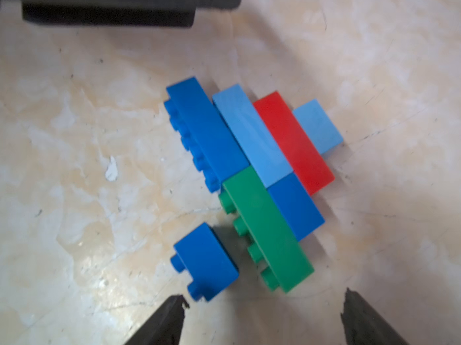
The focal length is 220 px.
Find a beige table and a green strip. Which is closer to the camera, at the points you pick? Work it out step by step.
Beige table: at (438, 230), depth ~ 16.2 cm
Green strip: at (267, 227), depth ~ 12.0 cm
Comparison: 12.0 < 16.2
Closer to the camera: green strip
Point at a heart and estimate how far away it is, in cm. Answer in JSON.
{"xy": [261, 162], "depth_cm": 13.0}
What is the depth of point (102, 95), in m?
0.16
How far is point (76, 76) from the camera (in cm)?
16.5
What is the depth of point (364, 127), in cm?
17.9
